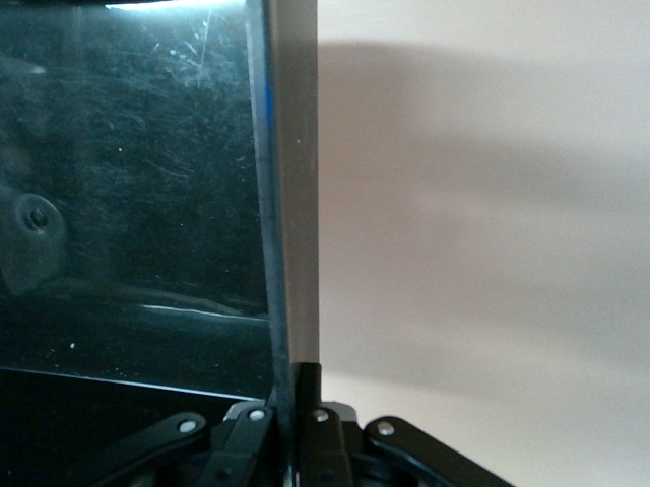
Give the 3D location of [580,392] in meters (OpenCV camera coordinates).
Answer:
(0.209, 0.122, 0.322)

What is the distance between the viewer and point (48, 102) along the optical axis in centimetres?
19.0

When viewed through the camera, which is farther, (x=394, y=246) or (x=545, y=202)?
(x=394, y=246)

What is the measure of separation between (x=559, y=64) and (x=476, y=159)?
0.235ft

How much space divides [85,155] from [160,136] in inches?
1.73

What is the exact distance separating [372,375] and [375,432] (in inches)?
10.37

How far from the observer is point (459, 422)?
0.36m

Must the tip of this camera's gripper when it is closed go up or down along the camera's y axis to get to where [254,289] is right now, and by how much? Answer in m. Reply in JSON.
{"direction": "up", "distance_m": 0.035}

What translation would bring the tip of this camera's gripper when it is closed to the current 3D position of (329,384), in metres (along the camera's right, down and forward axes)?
(0.013, 0.073, 0.211)

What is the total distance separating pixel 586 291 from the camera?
28.8 centimetres

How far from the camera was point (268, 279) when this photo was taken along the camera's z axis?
106mm

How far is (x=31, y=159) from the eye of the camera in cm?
20.2

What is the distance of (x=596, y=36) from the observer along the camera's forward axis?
227mm

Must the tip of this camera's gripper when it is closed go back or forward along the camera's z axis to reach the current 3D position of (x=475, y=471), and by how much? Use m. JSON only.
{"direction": "back", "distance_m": 0.070}

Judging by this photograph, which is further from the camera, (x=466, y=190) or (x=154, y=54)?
(x=466, y=190)

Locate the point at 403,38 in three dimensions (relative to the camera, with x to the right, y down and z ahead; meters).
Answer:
(0.048, -0.132, 0.248)

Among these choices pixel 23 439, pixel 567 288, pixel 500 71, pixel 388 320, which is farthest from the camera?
pixel 388 320

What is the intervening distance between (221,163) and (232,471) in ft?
0.46

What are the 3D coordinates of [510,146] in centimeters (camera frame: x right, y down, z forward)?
(12.2, -6.6, 26.0)

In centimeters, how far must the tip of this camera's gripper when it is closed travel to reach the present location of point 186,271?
9.6

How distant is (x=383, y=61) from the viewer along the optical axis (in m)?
0.26

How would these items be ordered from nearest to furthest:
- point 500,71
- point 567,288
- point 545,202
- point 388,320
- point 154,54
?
point 154,54
point 500,71
point 545,202
point 567,288
point 388,320

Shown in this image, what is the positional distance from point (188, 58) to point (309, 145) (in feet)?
0.28

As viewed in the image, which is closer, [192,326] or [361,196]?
[192,326]

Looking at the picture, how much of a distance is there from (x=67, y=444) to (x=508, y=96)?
1.073 feet

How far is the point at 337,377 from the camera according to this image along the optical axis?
37.0 centimetres

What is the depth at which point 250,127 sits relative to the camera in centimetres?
18.0
